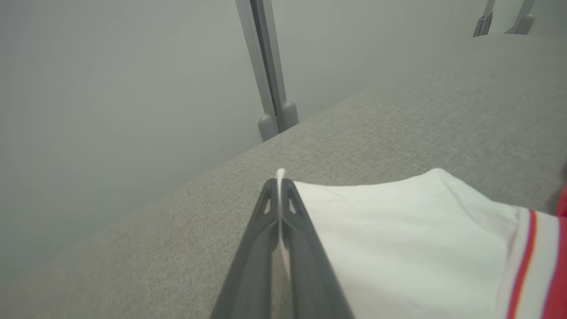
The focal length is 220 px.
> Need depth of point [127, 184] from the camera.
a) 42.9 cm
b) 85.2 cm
a) 42.9 cm
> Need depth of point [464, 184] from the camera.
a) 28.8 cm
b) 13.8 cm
b) 13.8 cm
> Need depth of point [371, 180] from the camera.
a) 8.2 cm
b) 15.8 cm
b) 15.8 cm
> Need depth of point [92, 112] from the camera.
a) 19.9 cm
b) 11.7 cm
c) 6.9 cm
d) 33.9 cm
d) 33.9 cm
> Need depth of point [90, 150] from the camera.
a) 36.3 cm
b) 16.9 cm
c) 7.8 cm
a) 36.3 cm
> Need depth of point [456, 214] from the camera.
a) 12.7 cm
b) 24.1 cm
a) 12.7 cm
